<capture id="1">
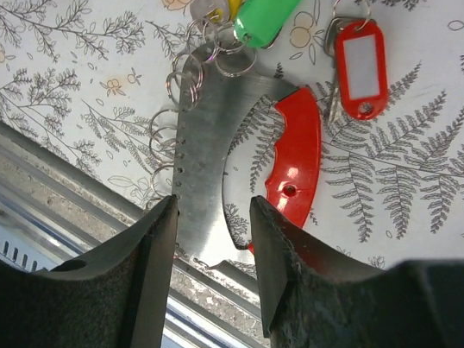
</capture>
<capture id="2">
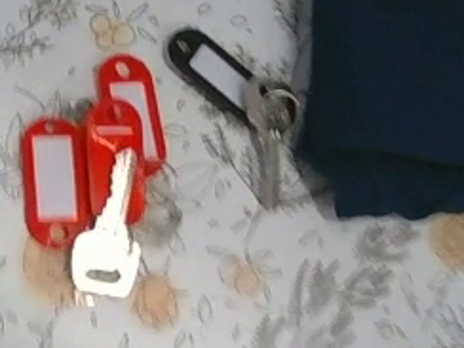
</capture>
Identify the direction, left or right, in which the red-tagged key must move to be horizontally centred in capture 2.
Right

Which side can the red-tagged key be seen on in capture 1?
Right

